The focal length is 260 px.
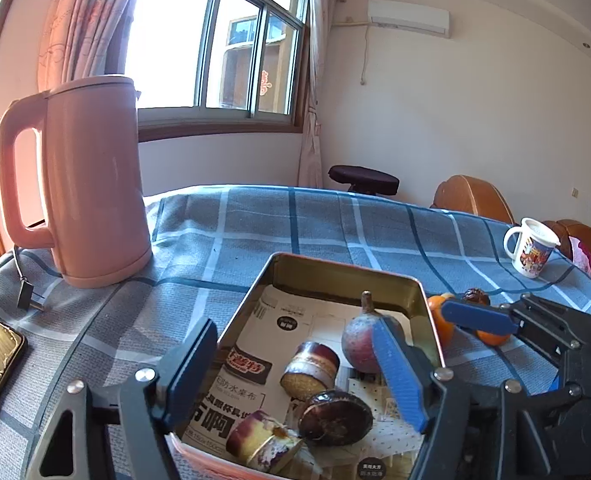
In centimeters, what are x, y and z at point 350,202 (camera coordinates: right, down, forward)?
(9.0, -6.2, 41.9)

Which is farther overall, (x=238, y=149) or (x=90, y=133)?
(x=238, y=149)

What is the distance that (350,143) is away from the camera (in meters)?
2.421

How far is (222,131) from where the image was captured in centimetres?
138.3

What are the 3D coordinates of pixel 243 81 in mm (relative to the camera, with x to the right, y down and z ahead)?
(-354, -1093, 1536)

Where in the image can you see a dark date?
(476, 296)

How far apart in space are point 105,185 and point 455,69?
2730mm

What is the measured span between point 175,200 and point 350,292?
291 millimetres

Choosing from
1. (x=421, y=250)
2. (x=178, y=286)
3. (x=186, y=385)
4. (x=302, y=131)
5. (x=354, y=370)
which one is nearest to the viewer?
(x=186, y=385)

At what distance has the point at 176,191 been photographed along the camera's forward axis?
0.392 m

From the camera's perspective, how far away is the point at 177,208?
366 mm

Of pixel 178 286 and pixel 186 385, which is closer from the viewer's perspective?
pixel 186 385

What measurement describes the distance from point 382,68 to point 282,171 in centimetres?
143.7

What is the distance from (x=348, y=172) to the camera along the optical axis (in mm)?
2069

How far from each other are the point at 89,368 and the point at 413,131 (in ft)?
8.582

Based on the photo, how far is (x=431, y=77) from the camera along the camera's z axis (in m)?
1.855

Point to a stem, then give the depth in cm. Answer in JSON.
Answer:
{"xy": [367, 303], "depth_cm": 18.9}

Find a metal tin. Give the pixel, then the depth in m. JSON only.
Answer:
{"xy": [346, 272], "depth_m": 0.251}

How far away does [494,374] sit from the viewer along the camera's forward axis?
0.175m

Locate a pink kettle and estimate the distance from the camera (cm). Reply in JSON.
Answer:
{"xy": [86, 180], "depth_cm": 20.2}

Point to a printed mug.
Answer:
(530, 248)

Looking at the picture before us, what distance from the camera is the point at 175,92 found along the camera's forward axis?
1088mm

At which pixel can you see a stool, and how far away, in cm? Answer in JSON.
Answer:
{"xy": [362, 177], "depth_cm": 197.7}
